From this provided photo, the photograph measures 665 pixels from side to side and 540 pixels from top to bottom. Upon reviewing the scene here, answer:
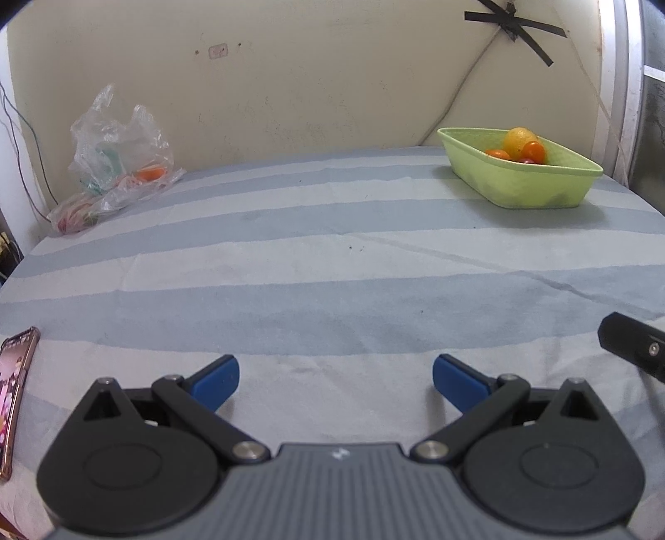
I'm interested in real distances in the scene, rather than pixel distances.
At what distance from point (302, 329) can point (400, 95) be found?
0.441 metres

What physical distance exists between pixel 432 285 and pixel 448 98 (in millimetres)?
414

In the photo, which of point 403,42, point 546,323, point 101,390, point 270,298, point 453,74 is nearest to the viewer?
point 101,390

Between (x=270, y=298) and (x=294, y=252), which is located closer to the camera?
(x=270, y=298)

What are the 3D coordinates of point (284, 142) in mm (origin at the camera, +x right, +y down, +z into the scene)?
(-95, -246, 487)

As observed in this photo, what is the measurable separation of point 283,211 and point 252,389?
20.0cm

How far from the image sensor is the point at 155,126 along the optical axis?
41.7 centimetres

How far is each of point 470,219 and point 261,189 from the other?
0.247 metres

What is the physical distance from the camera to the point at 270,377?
0.159 meters

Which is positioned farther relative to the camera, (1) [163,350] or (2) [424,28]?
(2) [424,28]

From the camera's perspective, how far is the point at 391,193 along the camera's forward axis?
12.32 inches

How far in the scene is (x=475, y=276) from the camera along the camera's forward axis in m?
0.202

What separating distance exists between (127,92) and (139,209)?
260mm

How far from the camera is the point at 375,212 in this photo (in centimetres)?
28.2

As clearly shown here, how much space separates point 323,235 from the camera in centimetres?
26.0

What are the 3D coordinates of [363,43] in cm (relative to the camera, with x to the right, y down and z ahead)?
(3.6, -38.1, 37.7)

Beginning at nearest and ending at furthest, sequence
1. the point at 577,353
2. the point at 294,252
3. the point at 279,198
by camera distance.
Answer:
the point at 577,353
the point at 294,252
the point at 279,198

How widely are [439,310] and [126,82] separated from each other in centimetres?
62.2

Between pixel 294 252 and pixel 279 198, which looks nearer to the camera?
pixel 294 252

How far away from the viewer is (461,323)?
17.3 centimetres

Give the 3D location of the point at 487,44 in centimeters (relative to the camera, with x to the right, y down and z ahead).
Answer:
(24.9, -40.8, 36.0)

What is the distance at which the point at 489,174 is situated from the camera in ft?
0.846

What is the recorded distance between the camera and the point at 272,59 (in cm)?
38.9
